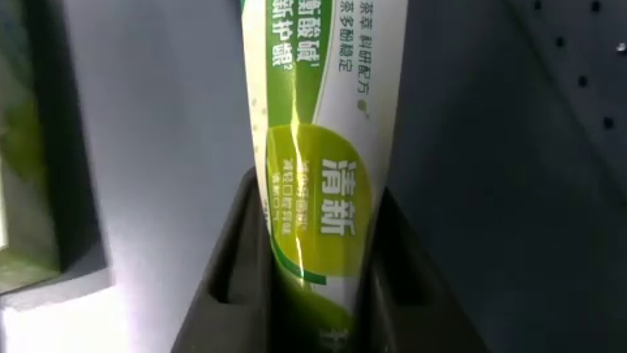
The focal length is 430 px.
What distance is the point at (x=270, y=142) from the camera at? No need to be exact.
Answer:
I'd estimate 0.09 meters.
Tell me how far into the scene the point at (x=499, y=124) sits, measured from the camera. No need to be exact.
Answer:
I'd estimate 0.23 meters.
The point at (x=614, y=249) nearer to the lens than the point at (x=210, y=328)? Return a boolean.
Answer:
False
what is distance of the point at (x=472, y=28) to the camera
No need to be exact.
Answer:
About 0.25 meters from the camera.
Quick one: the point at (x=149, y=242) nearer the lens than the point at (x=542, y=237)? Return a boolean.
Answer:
True
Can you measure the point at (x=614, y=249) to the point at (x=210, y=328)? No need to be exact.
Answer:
About 0.21 meters, straight-line.
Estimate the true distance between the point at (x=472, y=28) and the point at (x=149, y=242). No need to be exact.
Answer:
It comes to 0.21 meters.
